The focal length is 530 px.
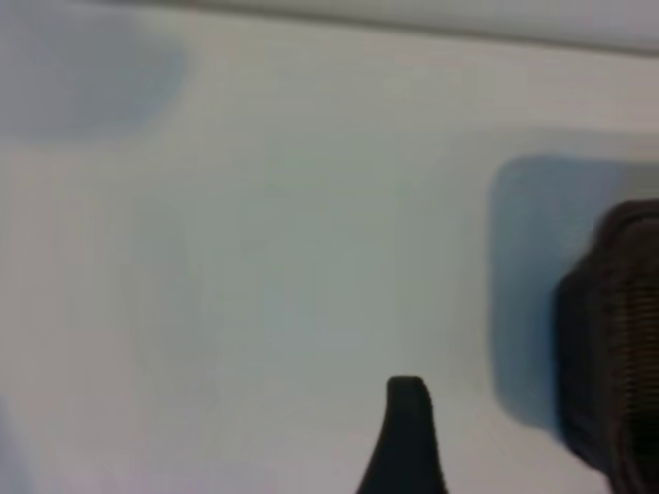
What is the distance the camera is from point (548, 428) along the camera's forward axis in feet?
1.373

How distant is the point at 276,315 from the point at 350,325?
0.176ft

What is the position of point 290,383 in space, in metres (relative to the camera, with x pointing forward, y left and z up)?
(0.362, 0.031, -0.102)

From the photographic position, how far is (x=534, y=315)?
0.424 metres

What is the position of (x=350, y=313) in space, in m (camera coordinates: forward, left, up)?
(0.379, -0.010, -0.057)

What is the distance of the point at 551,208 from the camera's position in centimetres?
44.1

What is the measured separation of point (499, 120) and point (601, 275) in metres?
0.146

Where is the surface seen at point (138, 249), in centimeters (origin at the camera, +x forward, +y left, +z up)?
(34.6, 12.8, -1.1)

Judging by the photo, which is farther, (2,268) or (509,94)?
(509,94)

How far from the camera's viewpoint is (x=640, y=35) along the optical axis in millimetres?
503

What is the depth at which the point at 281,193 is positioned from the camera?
378 millimetres

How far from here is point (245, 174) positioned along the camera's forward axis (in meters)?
0.373

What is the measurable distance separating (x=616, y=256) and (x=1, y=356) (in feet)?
1.333

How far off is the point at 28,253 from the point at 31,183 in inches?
1.73

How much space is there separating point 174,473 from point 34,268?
0.507ft

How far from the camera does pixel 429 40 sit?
434 millimetres

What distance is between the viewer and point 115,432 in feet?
1.080

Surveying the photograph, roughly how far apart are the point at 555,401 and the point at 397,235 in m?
0.184

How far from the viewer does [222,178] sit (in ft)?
1.207
